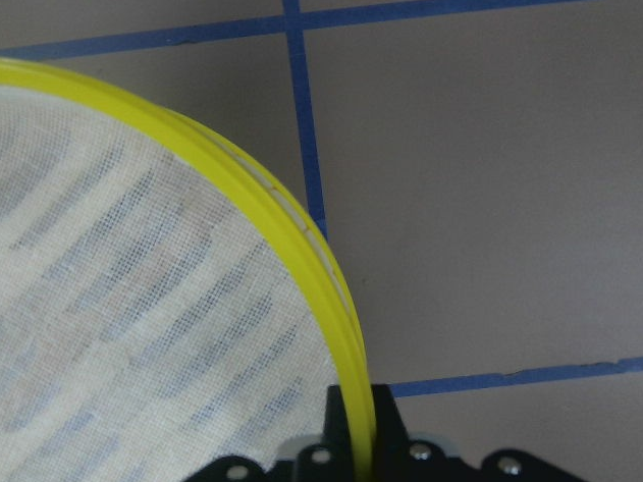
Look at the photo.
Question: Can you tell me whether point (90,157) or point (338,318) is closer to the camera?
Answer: point (338,318)

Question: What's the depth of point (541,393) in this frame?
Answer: approximately 31.1 centimetres

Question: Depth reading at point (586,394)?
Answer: approximately 31.1 centimetres

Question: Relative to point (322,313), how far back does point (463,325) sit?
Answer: approximately 17.5 centimetres

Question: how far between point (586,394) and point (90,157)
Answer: approximately 32.4 centimetres

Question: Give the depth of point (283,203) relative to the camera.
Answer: approximately 13.4 centimetres

